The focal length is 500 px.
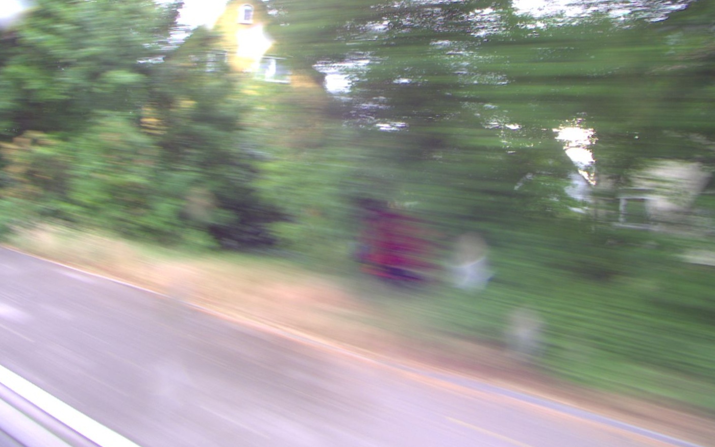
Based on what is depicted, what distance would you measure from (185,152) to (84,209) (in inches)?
133

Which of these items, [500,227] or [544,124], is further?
[500,227]

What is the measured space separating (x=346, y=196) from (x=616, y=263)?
4.29 metres

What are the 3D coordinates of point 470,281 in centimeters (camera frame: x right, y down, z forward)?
(110, 55, 495)

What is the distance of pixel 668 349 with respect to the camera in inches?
163

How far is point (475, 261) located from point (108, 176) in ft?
23.1

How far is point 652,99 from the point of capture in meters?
3.60

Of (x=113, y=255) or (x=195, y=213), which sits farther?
(x=195, y=213)

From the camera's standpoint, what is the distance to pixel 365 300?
278 inches

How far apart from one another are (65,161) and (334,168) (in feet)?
17.4

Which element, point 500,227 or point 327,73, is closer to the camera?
point 327,73

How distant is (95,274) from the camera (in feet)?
22.2

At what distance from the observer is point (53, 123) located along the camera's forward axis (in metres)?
11.2

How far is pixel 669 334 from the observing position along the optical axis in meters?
4.51

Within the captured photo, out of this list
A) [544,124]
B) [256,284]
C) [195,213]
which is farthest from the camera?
[195,213]

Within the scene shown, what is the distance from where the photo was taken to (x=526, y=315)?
4.44m

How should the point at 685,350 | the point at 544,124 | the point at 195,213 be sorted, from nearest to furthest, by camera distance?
the point at 544,124 < the point at 685,350 < the point at 195,213

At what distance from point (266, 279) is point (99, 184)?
12.9 ft

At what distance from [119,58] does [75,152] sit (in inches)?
133

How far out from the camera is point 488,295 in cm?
468

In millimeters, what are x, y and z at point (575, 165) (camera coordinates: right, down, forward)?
(1706, -438, 3957)

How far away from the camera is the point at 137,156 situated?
30.9ft

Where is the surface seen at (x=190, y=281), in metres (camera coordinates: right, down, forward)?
(-2.19, 0.73, 6.60)
